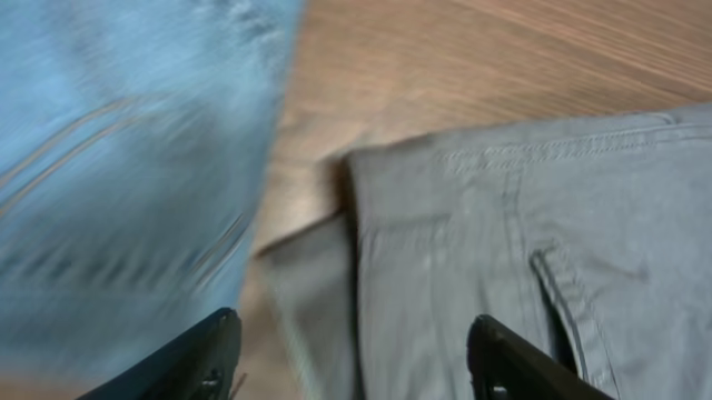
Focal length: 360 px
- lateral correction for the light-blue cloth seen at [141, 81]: left
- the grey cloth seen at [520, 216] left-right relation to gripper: right
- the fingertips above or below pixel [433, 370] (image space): above
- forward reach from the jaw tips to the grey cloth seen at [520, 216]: 4.3 inches
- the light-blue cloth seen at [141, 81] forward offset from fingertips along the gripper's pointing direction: 2.6 inches
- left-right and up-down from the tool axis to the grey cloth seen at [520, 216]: right 3.6 inches, down 1.0 inches
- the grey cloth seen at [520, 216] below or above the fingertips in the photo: above
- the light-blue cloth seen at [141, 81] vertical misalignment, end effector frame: up 2.1 inches
